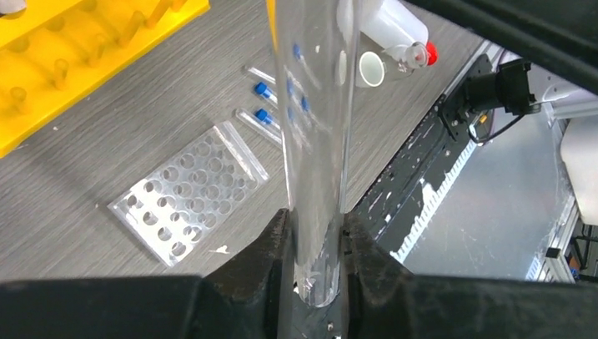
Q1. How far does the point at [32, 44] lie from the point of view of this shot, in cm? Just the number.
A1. 29.7

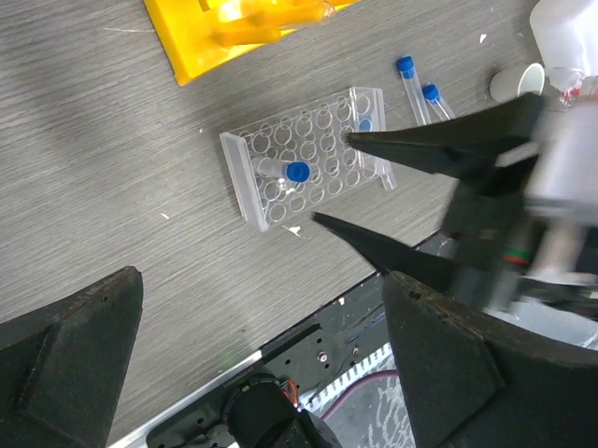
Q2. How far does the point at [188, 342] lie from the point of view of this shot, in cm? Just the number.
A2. 34.8

